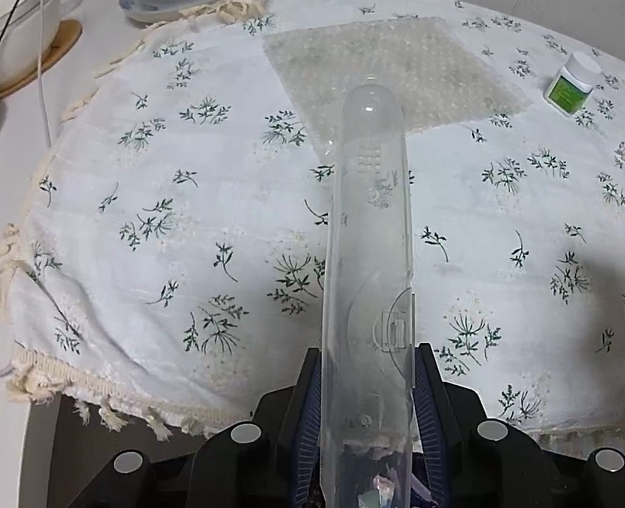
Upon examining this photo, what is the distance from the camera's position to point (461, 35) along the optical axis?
410mm

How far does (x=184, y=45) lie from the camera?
377 mm

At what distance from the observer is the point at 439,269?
256 mm

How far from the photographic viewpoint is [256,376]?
22.2 cm

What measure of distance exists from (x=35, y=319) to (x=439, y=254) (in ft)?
0.936

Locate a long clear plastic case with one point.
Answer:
(369,257)

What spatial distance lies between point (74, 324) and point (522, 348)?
0.977 feet

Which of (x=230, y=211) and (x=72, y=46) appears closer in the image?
(x=230, y=211)

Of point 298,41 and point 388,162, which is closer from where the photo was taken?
point 388,162

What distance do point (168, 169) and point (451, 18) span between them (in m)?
0.408

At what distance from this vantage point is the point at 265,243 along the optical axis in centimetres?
26.4

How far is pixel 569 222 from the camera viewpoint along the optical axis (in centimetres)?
27.8

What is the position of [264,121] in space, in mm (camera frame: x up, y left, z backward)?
(113, 43, -322)

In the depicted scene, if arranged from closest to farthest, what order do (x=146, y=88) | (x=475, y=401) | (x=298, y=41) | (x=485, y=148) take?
1. (x=475, y=401)
2. (x=485, y=148)
3. (x=146, y=88)
4. (x=298, y=41)

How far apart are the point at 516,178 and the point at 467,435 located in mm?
283

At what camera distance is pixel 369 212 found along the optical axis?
15.1cm

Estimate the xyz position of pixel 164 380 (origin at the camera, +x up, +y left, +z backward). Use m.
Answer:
(-0.077, 0.095, -0.224)

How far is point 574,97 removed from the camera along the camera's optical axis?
12.81 inches
